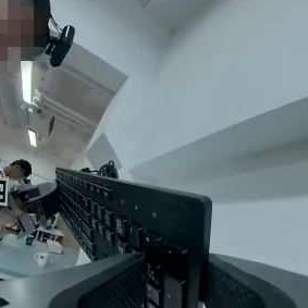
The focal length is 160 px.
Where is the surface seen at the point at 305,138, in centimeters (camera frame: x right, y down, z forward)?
(39.7, -5.2, 33.2)

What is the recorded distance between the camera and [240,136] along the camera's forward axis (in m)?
0.409

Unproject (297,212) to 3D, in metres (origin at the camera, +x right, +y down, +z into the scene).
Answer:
(0.338, 0.133, 0.286)

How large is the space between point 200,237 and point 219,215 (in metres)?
0.454

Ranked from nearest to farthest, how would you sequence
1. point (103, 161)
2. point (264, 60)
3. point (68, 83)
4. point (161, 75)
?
point (264, 60) < point (103, 161) < point (161, 75) < point (68, 83)

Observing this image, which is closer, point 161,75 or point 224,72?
point 224,72

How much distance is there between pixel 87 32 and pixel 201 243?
55.65 inches

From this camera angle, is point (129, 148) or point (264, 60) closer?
point (264, 60)

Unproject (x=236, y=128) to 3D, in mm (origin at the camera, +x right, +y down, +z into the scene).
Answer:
(207, -70, 385)

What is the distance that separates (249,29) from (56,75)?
293.7 cm

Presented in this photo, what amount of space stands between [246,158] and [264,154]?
59 mm

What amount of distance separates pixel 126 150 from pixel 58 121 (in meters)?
3.720

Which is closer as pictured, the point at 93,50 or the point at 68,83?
the point at 93,50

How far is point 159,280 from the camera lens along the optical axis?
9.6 centimetres

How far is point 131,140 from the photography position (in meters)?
0.883

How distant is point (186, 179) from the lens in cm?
68.1

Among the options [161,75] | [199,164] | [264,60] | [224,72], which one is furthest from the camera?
[161,75]

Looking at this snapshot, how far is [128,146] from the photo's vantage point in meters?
0.865

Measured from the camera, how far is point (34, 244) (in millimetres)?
1410

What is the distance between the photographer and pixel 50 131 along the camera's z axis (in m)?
3.962

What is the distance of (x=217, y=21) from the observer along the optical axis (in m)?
0.824

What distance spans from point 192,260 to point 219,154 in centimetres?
47.6

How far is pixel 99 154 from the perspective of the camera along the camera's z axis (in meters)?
0.951
